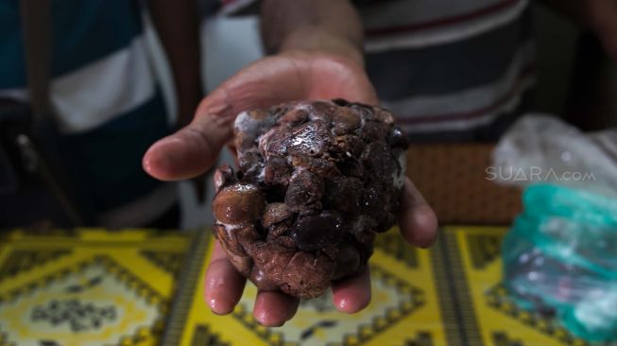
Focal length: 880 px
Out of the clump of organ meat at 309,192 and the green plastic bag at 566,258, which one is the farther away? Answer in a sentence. Of the clump of organ meat at 309,192 and the green plastic bag at 566,258, the one with the larger depth is the green plastic bag.
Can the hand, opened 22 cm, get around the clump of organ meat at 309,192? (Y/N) Y.
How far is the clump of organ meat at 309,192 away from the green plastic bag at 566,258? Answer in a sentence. As the crow flies, the clump of organ meat at 309,192 to the green plastic bag at 566,258 is 26.3 cm.
